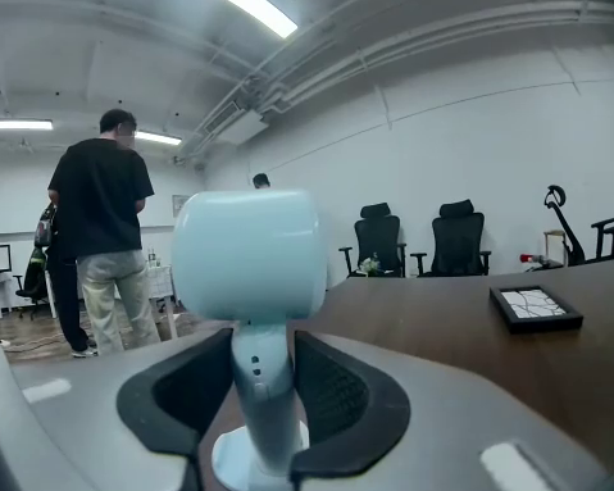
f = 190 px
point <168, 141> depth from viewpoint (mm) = 2542
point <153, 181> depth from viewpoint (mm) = 3352
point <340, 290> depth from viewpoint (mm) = 518
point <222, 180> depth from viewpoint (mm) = 4132
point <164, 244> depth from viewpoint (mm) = 3644
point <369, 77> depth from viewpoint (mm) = 2134
